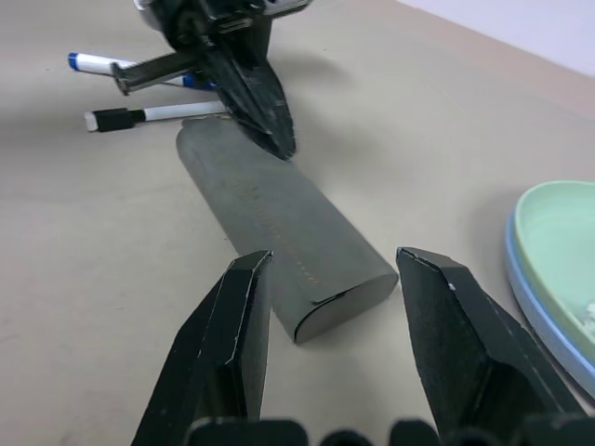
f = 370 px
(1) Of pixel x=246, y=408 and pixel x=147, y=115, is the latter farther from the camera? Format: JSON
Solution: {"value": true}
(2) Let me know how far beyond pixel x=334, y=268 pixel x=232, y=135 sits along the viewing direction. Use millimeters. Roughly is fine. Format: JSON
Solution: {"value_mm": 67}
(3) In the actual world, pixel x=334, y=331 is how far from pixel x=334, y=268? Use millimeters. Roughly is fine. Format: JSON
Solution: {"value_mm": 31}
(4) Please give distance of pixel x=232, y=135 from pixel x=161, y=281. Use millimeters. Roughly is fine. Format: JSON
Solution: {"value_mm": 101}
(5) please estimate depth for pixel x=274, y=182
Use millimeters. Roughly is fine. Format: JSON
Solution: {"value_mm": 200}
